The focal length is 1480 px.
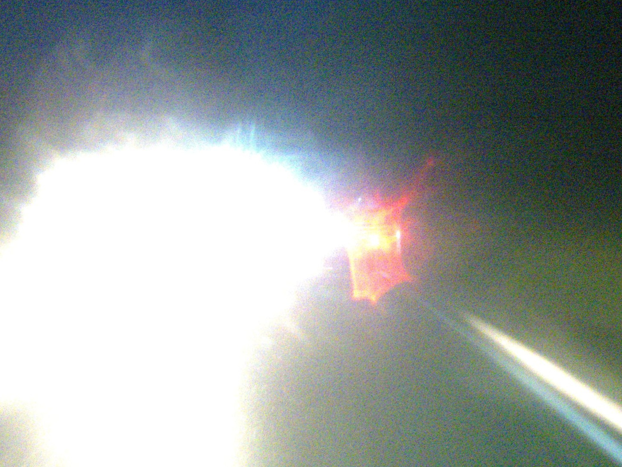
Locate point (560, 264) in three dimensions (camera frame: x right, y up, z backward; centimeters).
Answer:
(425, -52, -2518)

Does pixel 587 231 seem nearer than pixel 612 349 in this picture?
No

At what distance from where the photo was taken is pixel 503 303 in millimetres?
23122

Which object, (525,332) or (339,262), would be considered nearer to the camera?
(525,332)

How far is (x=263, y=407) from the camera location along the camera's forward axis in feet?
38.4

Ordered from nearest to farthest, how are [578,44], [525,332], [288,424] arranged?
[288,424] → [525,332] → [578,44]

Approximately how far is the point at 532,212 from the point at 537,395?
92.2ft

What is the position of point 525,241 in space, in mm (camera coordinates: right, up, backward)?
(4752, -165, -32791)

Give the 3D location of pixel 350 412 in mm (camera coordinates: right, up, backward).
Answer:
(301, -1360, -11355)

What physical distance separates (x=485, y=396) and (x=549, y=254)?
1487cm

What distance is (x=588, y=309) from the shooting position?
20.2 metres

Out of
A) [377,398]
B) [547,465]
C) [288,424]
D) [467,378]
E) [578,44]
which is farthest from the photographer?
[578,44]

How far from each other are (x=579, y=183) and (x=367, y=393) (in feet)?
91.8

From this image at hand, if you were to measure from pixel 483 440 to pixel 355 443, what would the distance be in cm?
89

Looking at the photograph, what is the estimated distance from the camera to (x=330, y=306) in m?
27.0

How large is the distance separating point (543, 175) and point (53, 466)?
39029 mm

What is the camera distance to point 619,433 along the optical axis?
997 centimetres

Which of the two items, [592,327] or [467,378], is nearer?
[467,378]

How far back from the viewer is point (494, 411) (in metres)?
11.6

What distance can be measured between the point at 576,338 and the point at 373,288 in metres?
10.4

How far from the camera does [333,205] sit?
27060 mm

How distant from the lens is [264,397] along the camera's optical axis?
1226 cm

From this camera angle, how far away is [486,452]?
9599mm
